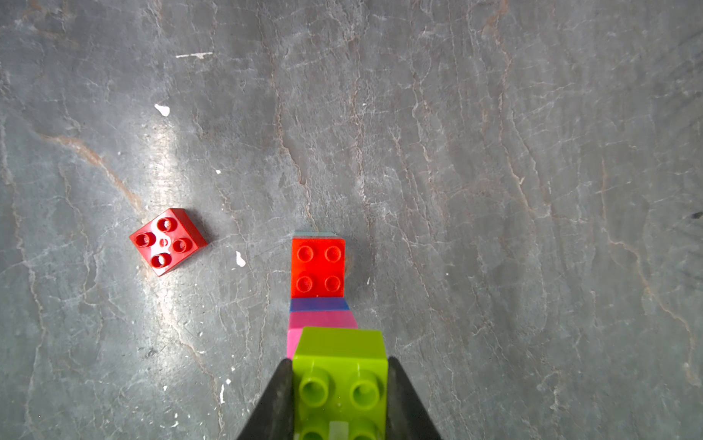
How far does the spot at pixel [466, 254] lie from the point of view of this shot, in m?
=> In this image, the depth of the spot at pixel [466, 254] is roughly 0.235m.
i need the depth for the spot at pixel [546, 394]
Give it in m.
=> In camera coordinates, the spot at pixel [546, 394] has a depth of 0.255m.
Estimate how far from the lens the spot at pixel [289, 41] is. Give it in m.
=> Looking through the camera, the spot at pixel [289, 41] is about 0.198m away.
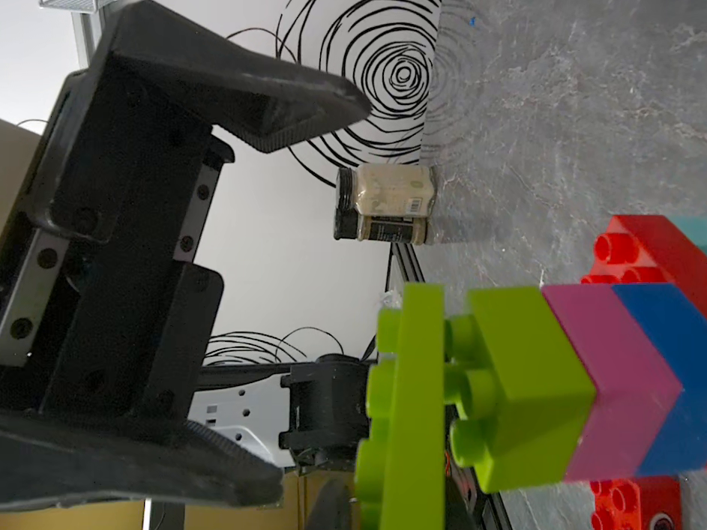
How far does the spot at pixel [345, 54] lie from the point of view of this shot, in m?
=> In this image, the depth of the spot at pixel [345, 54] is roughly 0.613m.
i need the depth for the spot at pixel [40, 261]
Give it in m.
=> In camera coordinates, the spot at pixel [40, 261] has a depth of 0.160m.
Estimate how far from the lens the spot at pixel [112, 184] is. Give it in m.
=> Looking through the camera, the spot at pixel [112, 184] is about 0.164m away.
